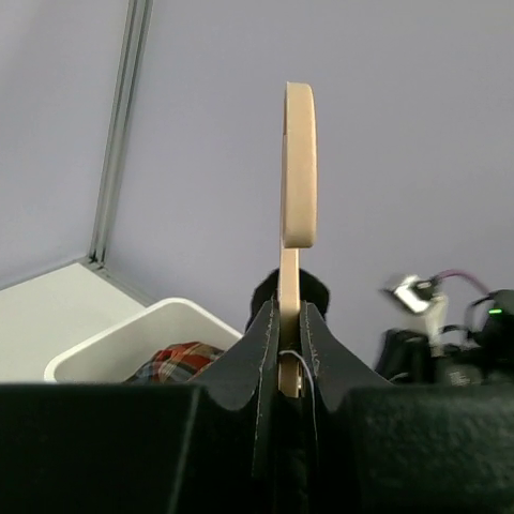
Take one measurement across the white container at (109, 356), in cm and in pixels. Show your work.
Actual size ≈ 27.0 cm
Edge pixels: (45, 370), (217, 318)
Size in pixels = √((217 - 45)² + (370 - 318)²) = 180 px
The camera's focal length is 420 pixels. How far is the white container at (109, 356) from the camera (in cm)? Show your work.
Depth = focal length × actual size / size in pixels = 420 × 27.0 / 180 = 63.0 cm
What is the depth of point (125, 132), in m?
0.904
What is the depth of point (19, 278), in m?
0.872
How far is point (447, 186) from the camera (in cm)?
67.5
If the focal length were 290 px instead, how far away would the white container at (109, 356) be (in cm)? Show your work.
Depth = focal length × actual size / size in pixels = 290 × 27.0 / 180 = 43.5 cm
